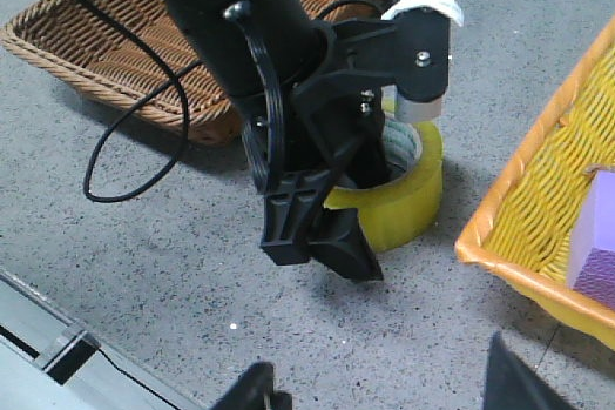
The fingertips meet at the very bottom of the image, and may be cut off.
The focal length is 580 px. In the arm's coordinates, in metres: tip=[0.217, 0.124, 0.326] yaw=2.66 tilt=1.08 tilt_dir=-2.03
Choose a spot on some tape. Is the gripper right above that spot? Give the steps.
Tape: at (397, 210)
Where the gripper would land: below the picture
Gap right in the picture ≈ 0.003 m
Gap up in the picture ≈ 0.209 m
Picture right, in the arm's axes = (cos(yaw), sin(yaw)) = (cos(2.66), sin(2.66)) = (-0.886, 0.463)
Picture up, in the arm's axes = (-sin(yaw), cos(yaw)) = (-0.463, -0.886)
Move = gap right × picture right + gap up × picture up = 0.003 × (-0.886, 0.463) + 0.209 × (-0.463, -0.886) = (-0.099, -0.184) m
Target = tip + move = (0.217, 0.124) + (-0.099, -0.184) = (0.118, -0.060) m
Distance to move = √((-0.099)² + (-0.184)²) = 0.209 m
Lined up (within 0.02 m)? 0.209 ≥ 0.02, so no
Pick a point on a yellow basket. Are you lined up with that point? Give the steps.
Yellow basket: at (518, 232)
Where the gripper would land: below the picture
Gap right in the picture ≈ 0.074 m
Gap up in the picture ≈ 0.176 m
Picture right, in the arm's axes = (cos(yaw), sin(yaw)) = (cos(2.66), sin(2.66)) = (-0.886, 0.463)
Picture up, in the arm's axes = (-sin(yaw), cos(yaw)) = (-0.463, -0.886)
Move = gap right × picture right + gap up × picture up = 0.074 × (-0.886, 0.463) + 0.176 × (-0.463, -0.886) = (-0.147, -0.122) m
Target = tip + move = (0.217, 0.124) + (-0.147, -0.122) = (0.070, 0.002) m
Distance to move = √((-0.147)² + (-0.122)²) = 0.191 m
Lined up (within 0.02 m)? 0.191 ≥ 0.02, so no
